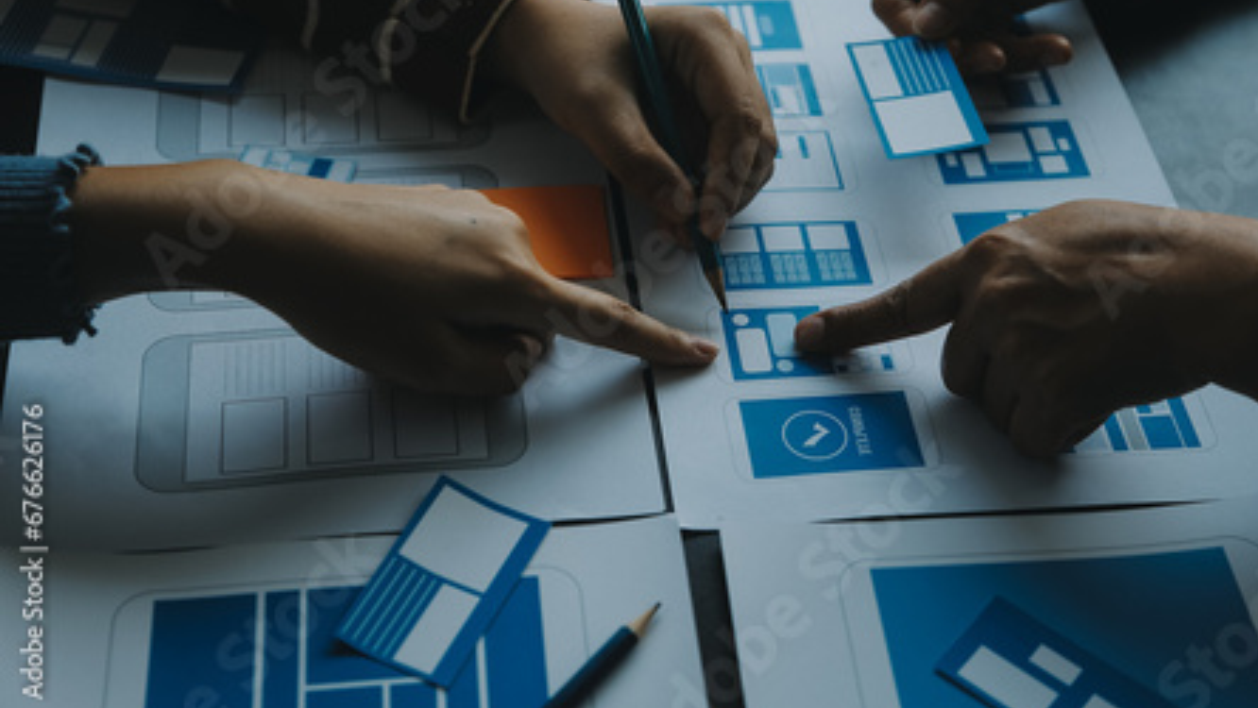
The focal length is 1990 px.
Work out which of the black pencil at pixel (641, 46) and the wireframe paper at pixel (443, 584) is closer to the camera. wireframe paper
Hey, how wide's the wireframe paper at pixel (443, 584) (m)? 0.038
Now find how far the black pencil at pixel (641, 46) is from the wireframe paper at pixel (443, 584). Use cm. 21.0
